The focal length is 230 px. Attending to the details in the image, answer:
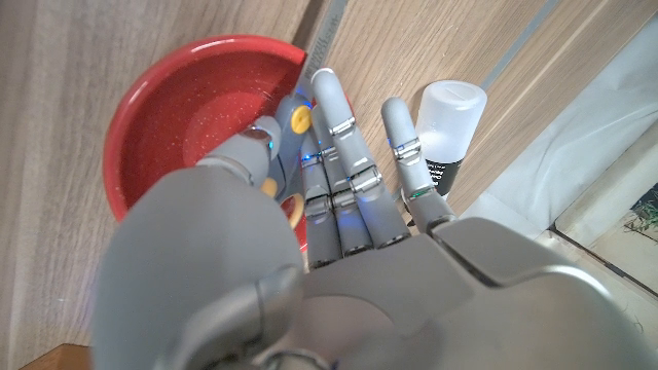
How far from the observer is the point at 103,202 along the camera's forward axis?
0.174 meters

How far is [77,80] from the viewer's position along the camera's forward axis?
0.428 ft

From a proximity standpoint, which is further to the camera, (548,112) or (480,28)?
(548,112)

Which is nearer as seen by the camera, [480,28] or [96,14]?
[96,14]

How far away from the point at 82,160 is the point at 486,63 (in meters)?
0.390

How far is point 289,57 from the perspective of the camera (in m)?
0.135

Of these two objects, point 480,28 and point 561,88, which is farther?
point 561,88

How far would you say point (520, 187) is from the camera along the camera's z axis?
18.40 inches

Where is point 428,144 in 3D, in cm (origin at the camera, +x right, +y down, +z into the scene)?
(11.2, -4.8, 24.9)

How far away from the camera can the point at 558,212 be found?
42.1 centimetres

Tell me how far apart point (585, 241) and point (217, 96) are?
58.4cm

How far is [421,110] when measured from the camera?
0.247 metres

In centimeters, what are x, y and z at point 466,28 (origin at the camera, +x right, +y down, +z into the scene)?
(14.0, -15.0, 22.7)

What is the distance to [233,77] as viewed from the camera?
0.152 meters

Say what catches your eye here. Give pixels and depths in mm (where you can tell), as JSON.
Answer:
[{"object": "white-capped dark bottle", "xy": [450, 117], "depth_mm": 224}, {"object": "bowl", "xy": [176, 113], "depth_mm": 148}, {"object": "yellow-handled scissors", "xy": [324, 37]}]

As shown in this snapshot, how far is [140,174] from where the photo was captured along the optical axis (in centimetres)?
14.0

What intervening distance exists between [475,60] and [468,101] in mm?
78

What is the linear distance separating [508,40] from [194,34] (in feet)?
1.059
